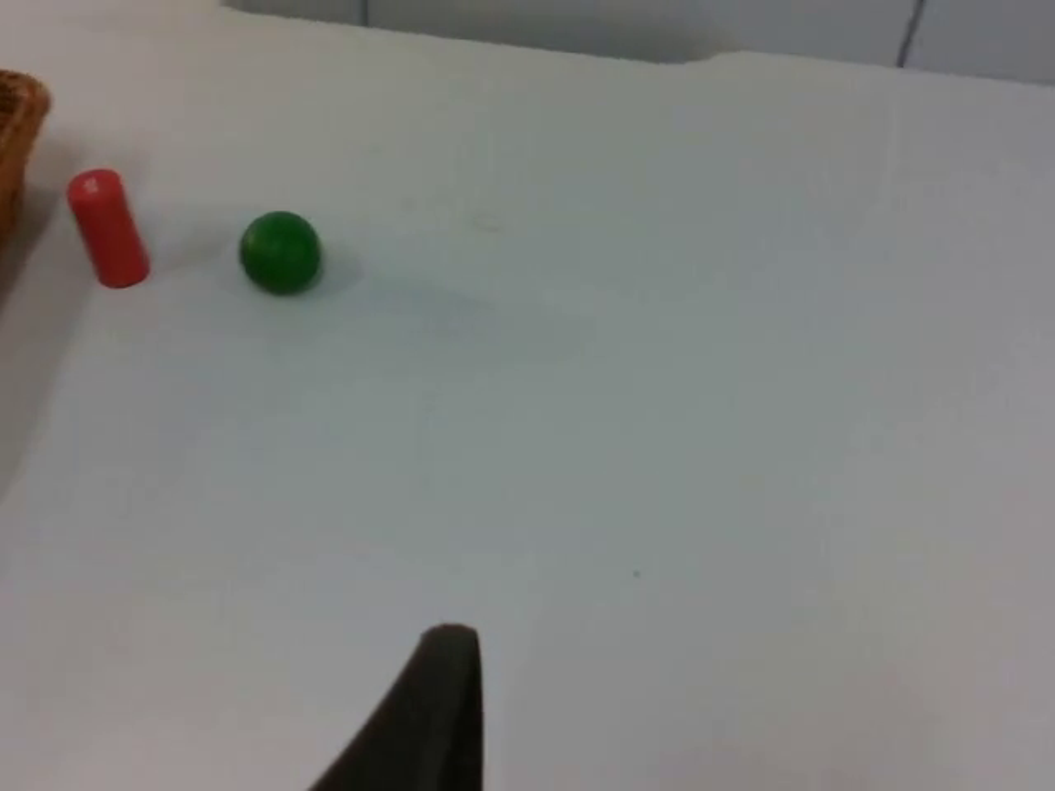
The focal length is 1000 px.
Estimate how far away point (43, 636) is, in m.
0.436
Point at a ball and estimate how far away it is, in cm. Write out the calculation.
Location: (281, 251)
Edge pixels: (280, 211), (280, 294)
Apparent span = 294 - 211 = 83 px
Actual span ~ 4.5 cm
Distance from the camera = focal length * actual span / apparent span = 1000 * 4.5 / 83 = 54.2 cm
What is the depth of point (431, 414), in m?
0.514
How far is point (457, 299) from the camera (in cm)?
57.0
